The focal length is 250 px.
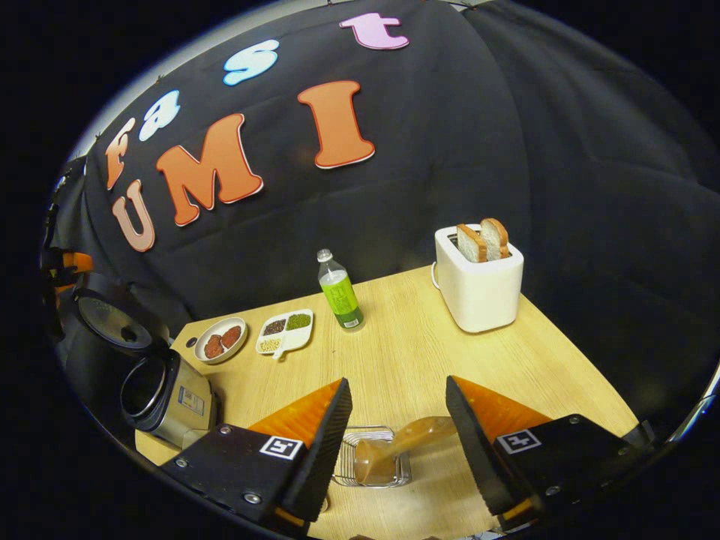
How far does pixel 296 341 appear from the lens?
1.649 feet

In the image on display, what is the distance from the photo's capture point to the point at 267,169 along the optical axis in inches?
21.64

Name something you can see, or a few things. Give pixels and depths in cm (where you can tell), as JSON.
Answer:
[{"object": "round plate", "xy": [220, 340], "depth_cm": 58.5}, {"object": "wooden table", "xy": [420, 353], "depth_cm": 39.0}, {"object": "wire chopstick holder", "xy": [402, 472]}]

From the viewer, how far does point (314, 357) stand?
45.9 centimetres

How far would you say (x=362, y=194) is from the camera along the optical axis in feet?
1.960

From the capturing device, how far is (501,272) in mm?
308

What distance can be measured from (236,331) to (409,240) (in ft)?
1.901

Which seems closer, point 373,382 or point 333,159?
point 373,382

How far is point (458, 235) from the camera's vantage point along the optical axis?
16.32 inches

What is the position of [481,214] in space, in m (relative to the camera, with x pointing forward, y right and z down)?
(0.620, 0.352, -0.188)

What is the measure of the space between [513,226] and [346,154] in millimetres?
557

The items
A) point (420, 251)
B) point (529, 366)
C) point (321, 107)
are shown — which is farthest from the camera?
point (420, 251)

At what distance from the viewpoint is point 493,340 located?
357mm

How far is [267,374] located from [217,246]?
46.5 cm

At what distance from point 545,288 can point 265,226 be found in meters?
0.881

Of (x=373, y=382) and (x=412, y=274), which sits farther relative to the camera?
(x=412, y=274)

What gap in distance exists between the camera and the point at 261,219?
62.0cm

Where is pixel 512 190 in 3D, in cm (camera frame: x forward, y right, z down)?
(57.0, 44.5, -27.8)
